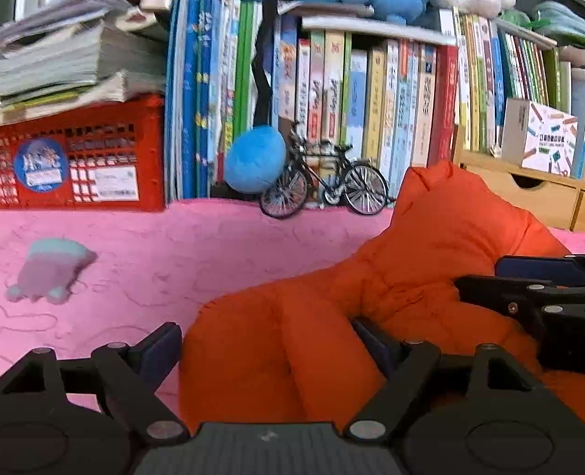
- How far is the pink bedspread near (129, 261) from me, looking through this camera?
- Around 277 millimetres.
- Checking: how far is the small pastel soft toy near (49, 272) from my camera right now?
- Around 225 millimetres.
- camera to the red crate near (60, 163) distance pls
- Around 361 millimetres.
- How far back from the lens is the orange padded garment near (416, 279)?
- Around 141 millimetres.
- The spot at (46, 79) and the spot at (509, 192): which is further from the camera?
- The spot at (509, 192).
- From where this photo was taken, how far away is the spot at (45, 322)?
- Around 189 millimetres.
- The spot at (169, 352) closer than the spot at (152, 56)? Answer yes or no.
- Yes.
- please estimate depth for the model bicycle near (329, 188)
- Around 410 millimetres.
